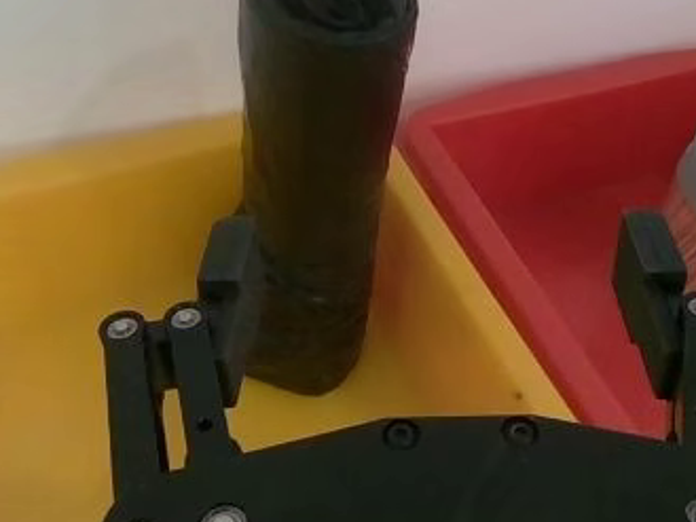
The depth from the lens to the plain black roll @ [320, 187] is 23.0cm.
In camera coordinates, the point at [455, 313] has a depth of 27.2cm.
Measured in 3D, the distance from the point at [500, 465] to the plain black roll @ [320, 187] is 12.7cm.
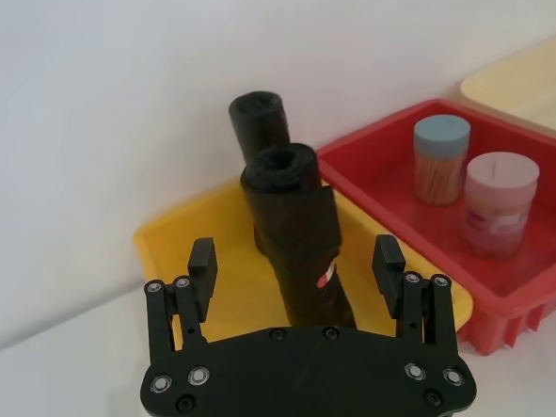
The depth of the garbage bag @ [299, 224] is 20.7cm.
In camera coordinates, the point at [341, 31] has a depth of 36.0cm.
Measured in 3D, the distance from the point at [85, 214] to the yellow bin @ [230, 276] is 14.9cm.
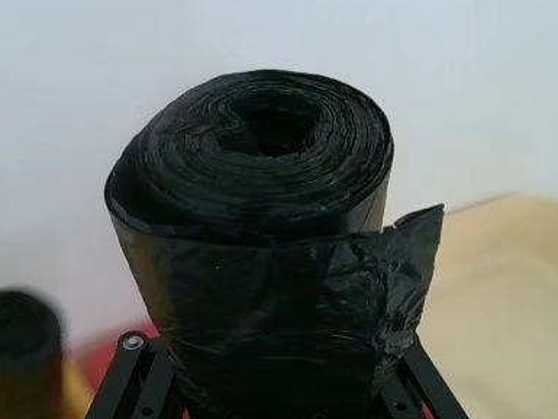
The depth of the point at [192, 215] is 8.7cm.
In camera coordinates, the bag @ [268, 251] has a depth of 8.7cm.
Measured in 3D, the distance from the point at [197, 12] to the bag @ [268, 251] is 22.8cm.
